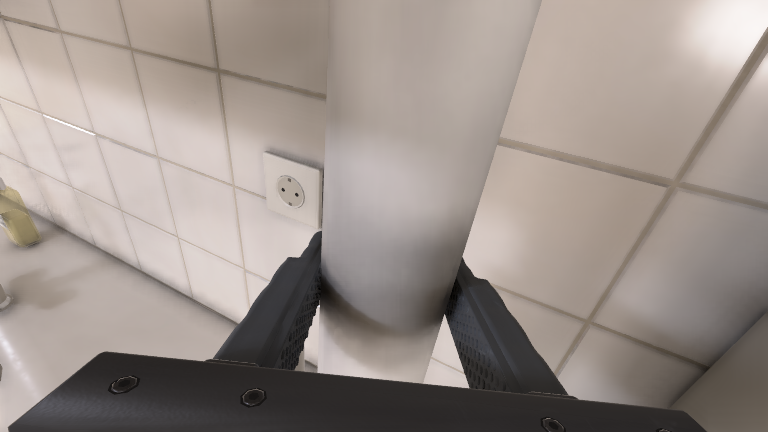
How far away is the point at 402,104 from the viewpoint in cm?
9.3

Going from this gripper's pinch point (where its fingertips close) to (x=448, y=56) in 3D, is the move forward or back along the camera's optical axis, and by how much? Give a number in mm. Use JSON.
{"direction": "back", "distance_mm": 121}

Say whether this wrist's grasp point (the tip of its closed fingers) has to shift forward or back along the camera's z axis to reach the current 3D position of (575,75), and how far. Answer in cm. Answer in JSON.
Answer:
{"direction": "forward", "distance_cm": 4.9}

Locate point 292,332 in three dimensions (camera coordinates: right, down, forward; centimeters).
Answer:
(-2.9, 3.7, 10.7)

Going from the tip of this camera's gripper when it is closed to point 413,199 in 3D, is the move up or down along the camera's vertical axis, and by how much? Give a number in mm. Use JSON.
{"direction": "up", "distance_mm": 30}

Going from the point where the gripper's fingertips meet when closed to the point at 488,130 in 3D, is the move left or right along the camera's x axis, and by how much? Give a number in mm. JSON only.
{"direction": "right", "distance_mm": 31}

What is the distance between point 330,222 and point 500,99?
0.07 meters

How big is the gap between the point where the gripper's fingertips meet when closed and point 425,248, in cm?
9.0

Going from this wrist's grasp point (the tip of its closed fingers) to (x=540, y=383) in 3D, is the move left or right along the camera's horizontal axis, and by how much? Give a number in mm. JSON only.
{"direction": "right", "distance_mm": 43}

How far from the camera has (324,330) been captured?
165 mm

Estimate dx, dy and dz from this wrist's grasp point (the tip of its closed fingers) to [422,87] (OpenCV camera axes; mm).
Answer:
(10, -58, -117)

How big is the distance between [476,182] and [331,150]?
51 millimetres

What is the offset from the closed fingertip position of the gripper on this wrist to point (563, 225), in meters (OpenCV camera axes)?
(0.162, -0.016, 0.102)

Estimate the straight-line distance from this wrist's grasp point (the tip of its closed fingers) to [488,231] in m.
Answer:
0.17

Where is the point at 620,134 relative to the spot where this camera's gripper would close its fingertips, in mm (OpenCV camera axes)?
(180, -87, 53)

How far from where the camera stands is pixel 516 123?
289 millimetres

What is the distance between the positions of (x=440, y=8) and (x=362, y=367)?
141 millimetres

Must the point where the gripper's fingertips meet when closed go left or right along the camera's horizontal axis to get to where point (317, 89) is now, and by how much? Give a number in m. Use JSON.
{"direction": "left", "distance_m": 0.070}

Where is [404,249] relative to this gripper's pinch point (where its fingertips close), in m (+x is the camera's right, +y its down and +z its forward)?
(0.007, -0.013, -0.089)

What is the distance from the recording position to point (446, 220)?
0.379 feet
